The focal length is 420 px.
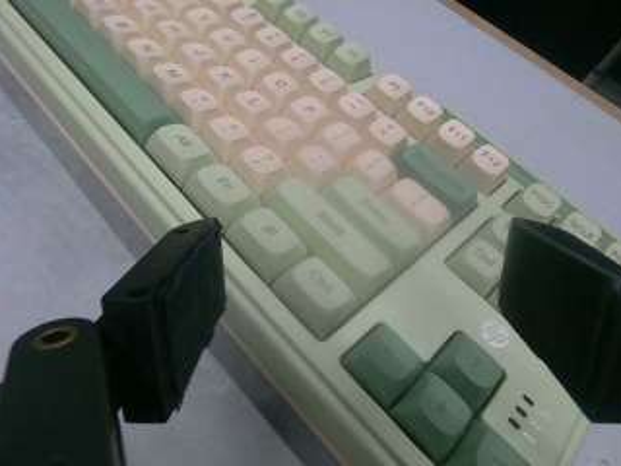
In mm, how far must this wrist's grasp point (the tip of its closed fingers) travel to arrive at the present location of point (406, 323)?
35

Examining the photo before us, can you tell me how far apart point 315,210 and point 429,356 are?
60 mm

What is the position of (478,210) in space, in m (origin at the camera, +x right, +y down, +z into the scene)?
(0.070, -0.009, 0.171)

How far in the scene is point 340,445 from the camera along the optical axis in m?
0.115

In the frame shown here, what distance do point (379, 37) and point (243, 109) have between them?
19.8 cm

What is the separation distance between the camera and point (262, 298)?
0.417 ft

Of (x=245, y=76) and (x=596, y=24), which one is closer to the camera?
(x=245, y=76)

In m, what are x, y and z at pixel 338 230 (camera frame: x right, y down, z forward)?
(0.010, -0.001, 0.141)

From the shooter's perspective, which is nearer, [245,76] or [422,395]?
[422,395]

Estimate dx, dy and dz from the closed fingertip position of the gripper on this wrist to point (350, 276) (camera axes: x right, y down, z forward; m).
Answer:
(-0.001, 0.007, 0.022)

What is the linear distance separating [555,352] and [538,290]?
0.040 ft

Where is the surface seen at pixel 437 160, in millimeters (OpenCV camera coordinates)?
(53, -30, 174)

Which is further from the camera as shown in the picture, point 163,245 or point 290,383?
point 290,383

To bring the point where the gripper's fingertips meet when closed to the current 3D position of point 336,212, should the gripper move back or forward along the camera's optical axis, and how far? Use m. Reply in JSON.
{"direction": "forward", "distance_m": 0.035}

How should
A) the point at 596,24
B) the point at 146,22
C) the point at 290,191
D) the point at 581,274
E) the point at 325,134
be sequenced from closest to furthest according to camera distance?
the point at 581,274 < the point at 290,191 < the point at 325,134 < the point at 146,22 < the point at 596,24

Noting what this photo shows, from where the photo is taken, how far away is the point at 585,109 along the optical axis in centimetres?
34.0

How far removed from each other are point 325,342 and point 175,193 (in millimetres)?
70

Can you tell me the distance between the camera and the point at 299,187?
0.149 m

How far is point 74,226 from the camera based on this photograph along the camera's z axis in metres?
0.150

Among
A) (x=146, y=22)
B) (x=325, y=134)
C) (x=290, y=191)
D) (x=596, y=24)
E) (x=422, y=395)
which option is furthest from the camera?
(x=596, y=24)

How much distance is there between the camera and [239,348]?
0.454 feet

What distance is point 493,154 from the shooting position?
7.10 inches

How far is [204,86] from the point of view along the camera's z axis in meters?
0.177

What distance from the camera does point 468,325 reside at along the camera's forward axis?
0.138 meters

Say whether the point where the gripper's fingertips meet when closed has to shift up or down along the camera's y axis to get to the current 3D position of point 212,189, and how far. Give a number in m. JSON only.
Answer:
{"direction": "up", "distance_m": 0.021}

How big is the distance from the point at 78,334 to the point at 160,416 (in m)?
0.018

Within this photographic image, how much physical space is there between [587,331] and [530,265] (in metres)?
0.018
